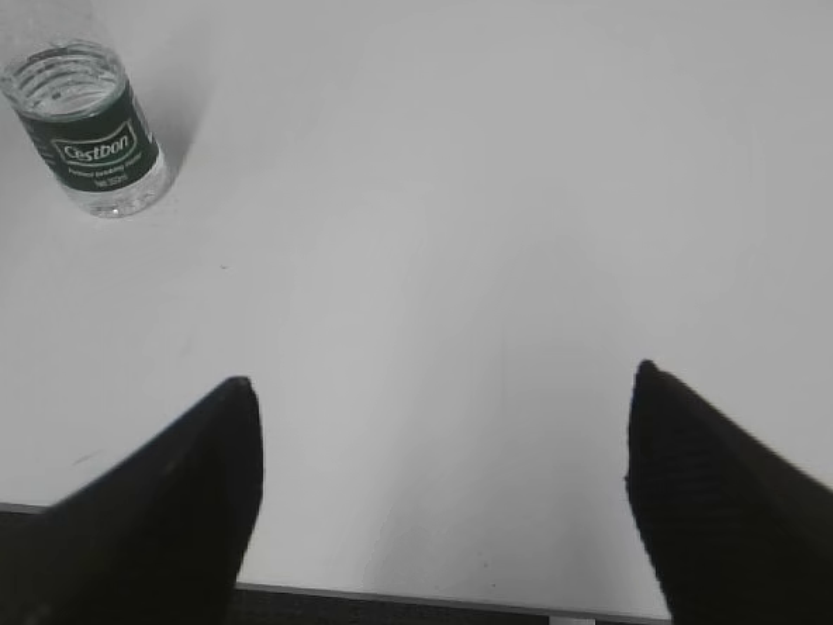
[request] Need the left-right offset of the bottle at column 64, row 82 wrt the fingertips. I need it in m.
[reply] Maybe 0.185 metres left.
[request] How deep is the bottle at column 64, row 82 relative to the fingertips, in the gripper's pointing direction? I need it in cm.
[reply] Something like 25.9 centimetres.
